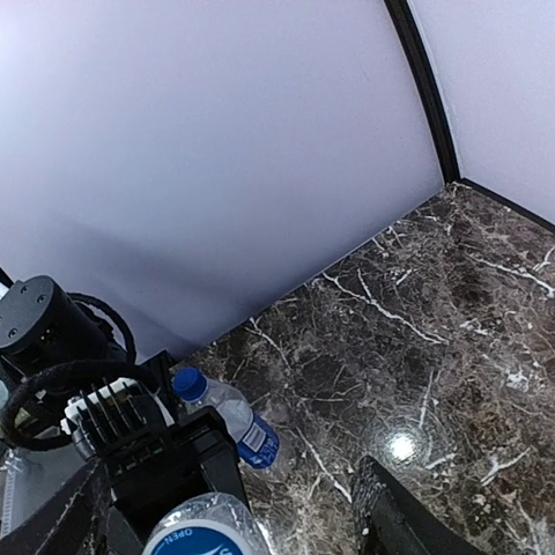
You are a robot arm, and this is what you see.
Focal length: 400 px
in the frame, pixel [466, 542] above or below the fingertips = below
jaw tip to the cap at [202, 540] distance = 0.7 in
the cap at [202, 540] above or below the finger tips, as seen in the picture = below
